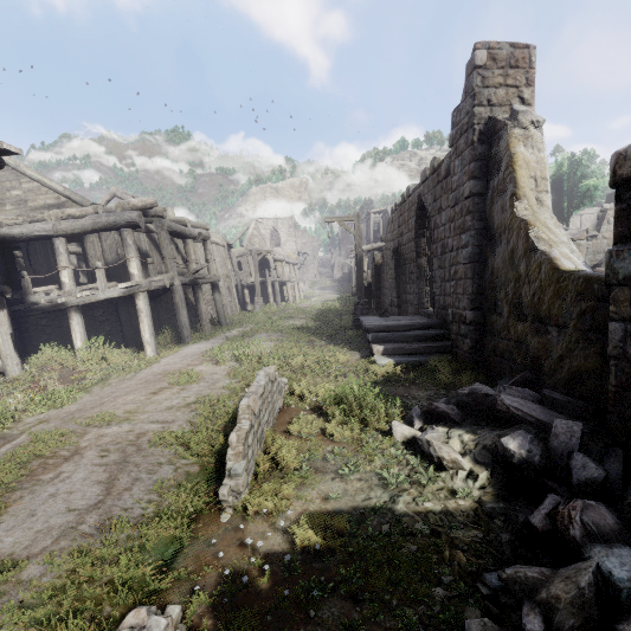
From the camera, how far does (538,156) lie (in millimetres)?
7232

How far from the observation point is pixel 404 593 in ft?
10.5

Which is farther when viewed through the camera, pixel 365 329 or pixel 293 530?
pixel 365 329

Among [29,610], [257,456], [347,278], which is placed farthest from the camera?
[347,278]

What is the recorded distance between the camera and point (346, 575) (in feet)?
11.2

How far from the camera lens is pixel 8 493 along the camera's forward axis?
4875 millimetres

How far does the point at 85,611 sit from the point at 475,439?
4693 millimetres

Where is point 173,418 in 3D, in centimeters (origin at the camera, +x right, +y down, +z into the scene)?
(-259, 191, 686)

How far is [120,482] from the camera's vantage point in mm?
4854

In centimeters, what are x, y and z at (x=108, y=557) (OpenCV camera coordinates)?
(-206, 242, 366)

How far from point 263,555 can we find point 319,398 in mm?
4052

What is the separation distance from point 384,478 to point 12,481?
5.06 meters

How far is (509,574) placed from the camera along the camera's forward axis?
313 centimetres

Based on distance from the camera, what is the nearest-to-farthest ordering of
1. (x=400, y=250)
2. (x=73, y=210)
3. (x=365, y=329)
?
(x=365, y=329) < (x=73, y=210) < (x=400, y=250)

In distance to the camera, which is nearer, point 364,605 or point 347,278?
point 364,605

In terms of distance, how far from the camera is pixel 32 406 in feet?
26.9

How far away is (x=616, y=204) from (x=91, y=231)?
13.9 m

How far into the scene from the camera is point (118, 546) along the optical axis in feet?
12.5

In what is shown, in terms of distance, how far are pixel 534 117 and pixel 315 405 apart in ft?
22.8

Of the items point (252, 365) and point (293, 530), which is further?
point (252, 365)

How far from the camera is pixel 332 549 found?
377 centimetres

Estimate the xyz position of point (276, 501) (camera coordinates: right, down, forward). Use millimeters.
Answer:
(-474, 2280, 4486)

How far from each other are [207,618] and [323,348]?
31.7 feet
